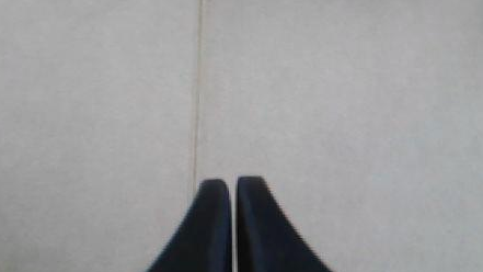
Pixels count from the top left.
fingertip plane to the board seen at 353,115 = 0.145 m
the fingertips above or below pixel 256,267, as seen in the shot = above
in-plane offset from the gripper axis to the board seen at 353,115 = right by 0.062 m / down by 0.043 m
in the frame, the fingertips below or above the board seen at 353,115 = below
